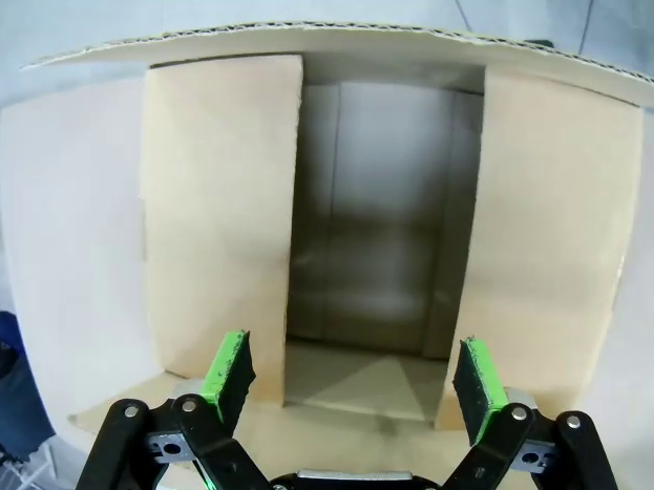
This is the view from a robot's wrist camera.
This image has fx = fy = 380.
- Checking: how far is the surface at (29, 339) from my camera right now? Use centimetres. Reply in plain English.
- The camera sees the surface at (29, 339) at a depth of 48.0 centimetres.
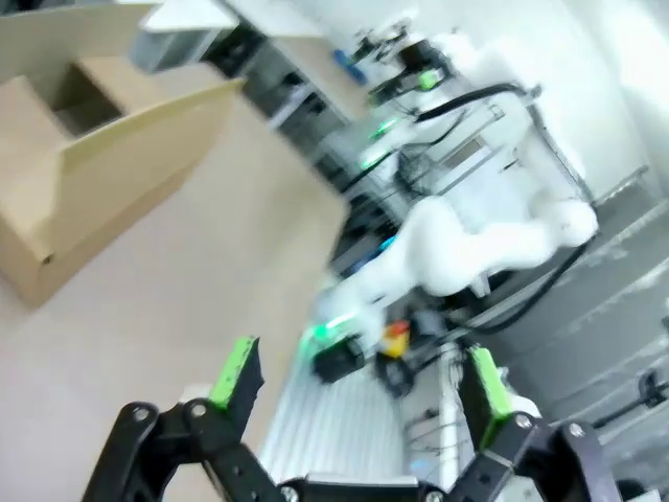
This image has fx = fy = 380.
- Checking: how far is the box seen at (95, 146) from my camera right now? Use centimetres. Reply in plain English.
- The camera sees the box seen at (95, 146) at a depth of 27.1 centimetres.
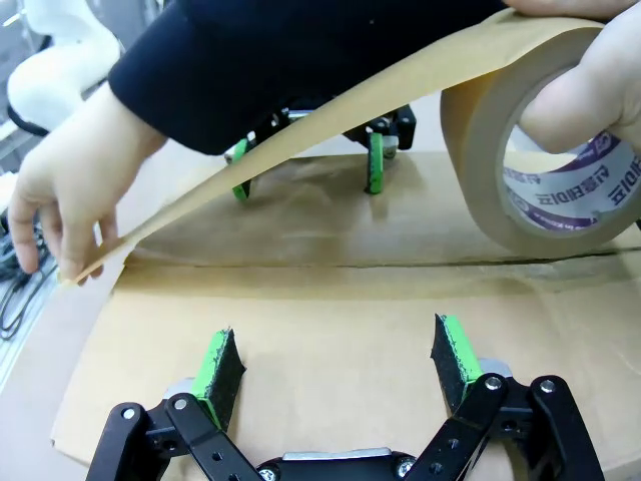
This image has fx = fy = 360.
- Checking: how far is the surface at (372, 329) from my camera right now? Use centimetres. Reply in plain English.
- The camera sees the surface at (372, 329) at a depth of 16.0 centimetres.
